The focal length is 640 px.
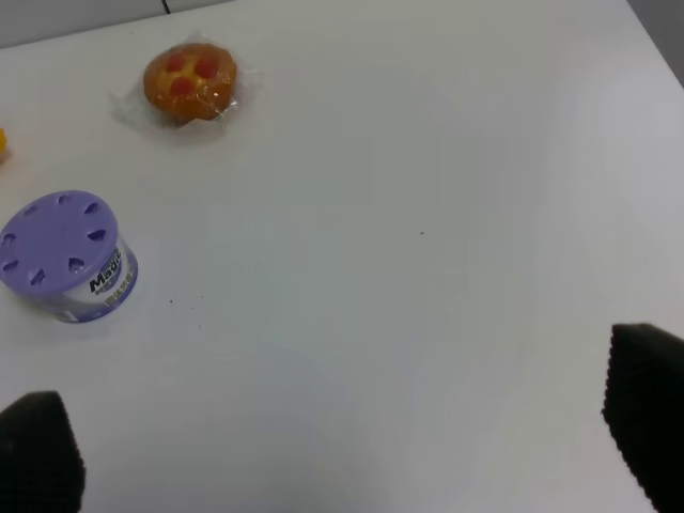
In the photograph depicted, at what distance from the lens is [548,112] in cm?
49.9

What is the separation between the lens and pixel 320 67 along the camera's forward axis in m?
0.57

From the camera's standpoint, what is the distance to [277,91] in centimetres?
55.4

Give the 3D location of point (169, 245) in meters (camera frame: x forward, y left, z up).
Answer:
(0.469, 0.124, 0.011)

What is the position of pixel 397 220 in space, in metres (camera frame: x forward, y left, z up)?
(0.457, -0.041, 0.028)

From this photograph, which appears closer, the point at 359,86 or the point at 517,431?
the point at 517,431

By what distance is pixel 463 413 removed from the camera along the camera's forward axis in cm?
37.0

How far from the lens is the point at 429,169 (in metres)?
0.48

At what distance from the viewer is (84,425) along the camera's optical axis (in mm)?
394

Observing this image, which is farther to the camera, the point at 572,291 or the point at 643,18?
the point at 643,18

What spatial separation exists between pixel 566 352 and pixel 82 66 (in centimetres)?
48.8

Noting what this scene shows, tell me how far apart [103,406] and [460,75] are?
37.1 cm

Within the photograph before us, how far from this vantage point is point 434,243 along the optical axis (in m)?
0.44

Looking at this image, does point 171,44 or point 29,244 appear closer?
point 29,244

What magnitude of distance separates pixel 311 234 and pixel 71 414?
0.19 metres

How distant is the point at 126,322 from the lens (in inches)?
17.12

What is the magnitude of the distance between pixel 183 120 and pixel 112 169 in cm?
7.0
